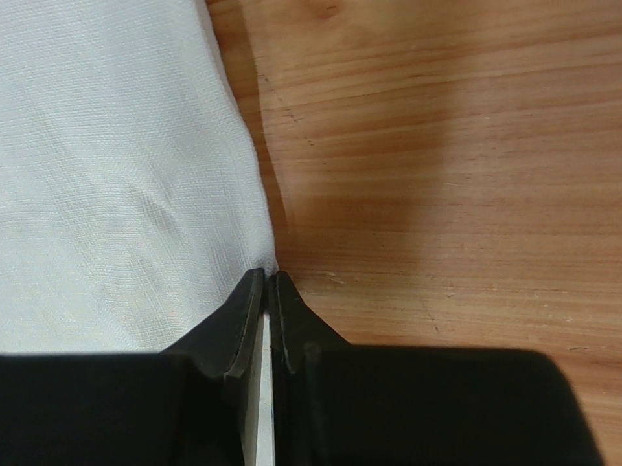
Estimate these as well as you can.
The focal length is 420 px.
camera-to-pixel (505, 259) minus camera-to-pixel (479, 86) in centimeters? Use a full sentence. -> The depth offset of pixel (505, 259) relative to pixel (479, 86) is 2.1 centimetres.
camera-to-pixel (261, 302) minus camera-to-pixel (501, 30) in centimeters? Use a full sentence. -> The depth offset of pixel (261, 302) relative to pixel (501, 30) is 2.2 centimetres.
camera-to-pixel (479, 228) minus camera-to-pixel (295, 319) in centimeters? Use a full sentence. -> The depth offset of pixel (479, 228) relative to pixel (295, 319) is 3.4 centimetres.
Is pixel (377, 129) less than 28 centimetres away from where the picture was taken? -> Yes.
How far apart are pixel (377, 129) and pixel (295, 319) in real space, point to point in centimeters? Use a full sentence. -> The distance from pixel (377, 129) to pixel (295, 319) is 6.0 centimetres.
